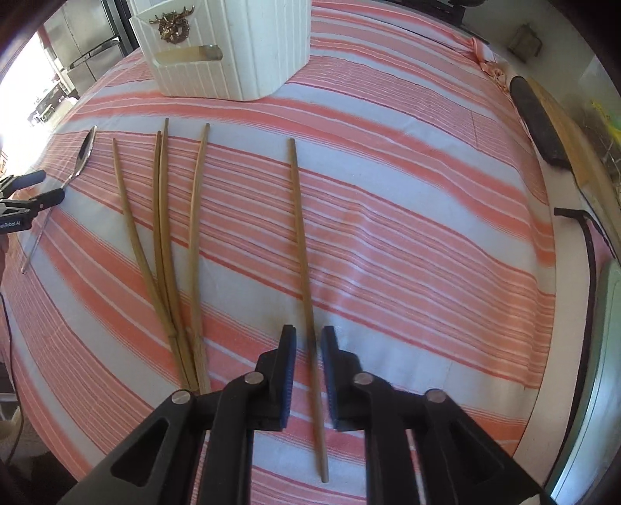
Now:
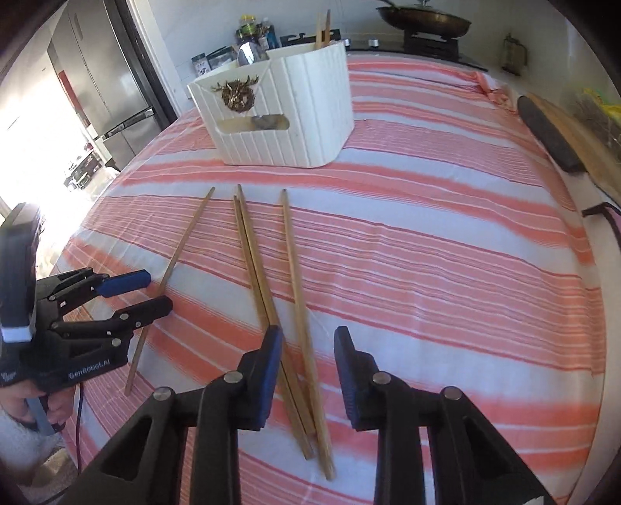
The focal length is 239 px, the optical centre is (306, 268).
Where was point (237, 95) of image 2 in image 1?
[171, 27]
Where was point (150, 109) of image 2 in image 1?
[116, 37]
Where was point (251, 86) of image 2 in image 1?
[187, 17]
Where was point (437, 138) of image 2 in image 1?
[402, 87]
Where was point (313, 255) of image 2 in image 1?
[216, 196]
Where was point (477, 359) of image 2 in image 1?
[383, 343]
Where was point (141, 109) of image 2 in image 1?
[108, 38]
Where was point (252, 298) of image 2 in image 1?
[152, 240]
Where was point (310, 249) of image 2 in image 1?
[215, 190]
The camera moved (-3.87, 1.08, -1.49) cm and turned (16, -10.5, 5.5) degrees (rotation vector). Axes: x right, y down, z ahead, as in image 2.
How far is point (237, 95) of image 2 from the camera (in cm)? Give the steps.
In image 1: (171, 27)
Lens distortion: too large to triangulate
Depth ≈ 17.8 cm
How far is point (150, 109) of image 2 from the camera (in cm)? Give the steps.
In image 1: (116, 37)
Lens distortion: too large to triangulate
Depth ≈ 67.0 cm
